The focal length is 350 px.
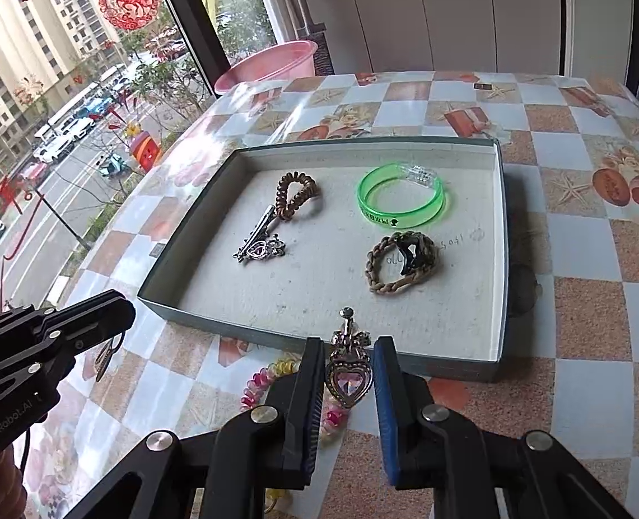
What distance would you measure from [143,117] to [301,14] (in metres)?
0.85

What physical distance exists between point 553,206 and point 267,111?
43.0cm

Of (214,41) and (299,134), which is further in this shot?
(214,41)

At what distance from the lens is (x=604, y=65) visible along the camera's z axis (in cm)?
81.8

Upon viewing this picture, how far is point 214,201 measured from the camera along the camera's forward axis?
1.201 ft

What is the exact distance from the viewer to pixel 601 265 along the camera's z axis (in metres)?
0.20

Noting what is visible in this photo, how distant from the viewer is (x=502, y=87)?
0.39 meters

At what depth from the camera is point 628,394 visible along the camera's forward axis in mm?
140

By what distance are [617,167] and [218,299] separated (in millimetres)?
413

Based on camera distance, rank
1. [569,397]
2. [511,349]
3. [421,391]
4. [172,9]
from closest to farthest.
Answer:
[421,391] < [569,397] < [511,349] < [172,9]

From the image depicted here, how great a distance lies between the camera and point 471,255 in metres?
0.24

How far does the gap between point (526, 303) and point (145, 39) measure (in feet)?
4.20

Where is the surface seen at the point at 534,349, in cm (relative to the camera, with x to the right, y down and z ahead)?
(13.9, 5.9, 18.7)

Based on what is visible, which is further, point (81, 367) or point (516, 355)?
point (81, 367)

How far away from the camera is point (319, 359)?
0.11 meters

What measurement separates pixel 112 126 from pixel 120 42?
285mm

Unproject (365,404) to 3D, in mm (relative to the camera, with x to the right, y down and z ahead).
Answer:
(28, 92, 204)

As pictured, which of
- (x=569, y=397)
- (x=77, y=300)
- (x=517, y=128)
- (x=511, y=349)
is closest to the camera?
(x=569, y=397)

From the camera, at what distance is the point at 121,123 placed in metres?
0.91

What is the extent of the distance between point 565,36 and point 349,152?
1369 mm

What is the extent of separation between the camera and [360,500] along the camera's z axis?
0.17 metres

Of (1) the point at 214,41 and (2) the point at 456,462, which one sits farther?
(1) the point at 214,41

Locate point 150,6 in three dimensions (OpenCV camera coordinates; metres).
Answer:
(-0.611, -0.873, 0.851)
